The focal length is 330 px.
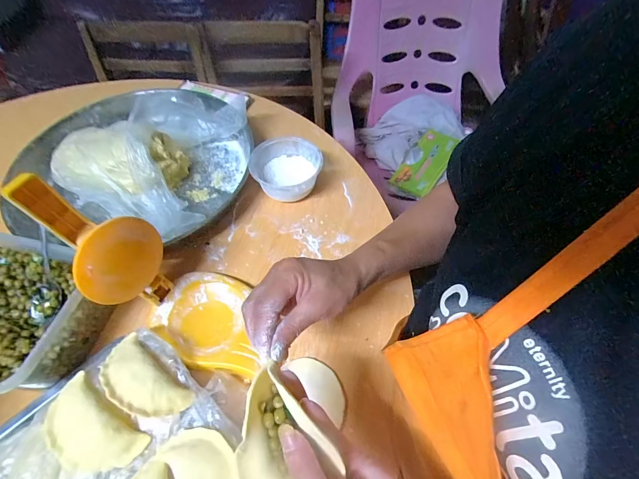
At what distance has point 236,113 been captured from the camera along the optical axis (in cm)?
59.3

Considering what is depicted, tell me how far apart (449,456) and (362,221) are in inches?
13.03

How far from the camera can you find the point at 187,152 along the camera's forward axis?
0.598 meters

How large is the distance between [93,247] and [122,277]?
4.9cm

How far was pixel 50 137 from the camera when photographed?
1.891ft

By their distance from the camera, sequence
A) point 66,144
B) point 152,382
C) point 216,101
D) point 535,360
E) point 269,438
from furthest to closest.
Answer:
point 216,101 > point 66,144 > point 152,382 > point 269,438 > point 535,360

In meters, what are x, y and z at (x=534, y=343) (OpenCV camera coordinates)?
(0.127, 0.061, 0.193)

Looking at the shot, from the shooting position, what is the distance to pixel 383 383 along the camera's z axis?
391 mm

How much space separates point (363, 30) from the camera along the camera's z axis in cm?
113.5

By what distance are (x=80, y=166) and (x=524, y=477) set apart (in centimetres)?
62.6

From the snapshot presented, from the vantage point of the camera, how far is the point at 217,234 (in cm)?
50.5

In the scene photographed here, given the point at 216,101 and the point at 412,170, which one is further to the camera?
the point at 412,170

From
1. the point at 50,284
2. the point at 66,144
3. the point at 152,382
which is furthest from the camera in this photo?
the point at 66,144

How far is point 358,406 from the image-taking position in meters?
0.375

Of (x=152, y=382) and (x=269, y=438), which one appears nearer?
(x=269, y=438)

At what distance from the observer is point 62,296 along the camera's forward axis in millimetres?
399

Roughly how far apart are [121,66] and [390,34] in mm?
887

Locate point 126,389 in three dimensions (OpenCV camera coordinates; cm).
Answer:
(-19.8, 15.4, 33.5)

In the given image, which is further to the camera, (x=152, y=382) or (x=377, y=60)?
(x=377, y=60)

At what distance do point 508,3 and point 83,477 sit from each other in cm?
165.8

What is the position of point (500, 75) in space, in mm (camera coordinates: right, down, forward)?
(677, -614, 1221)

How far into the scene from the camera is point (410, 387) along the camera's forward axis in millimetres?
306

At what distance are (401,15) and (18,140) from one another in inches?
46.36
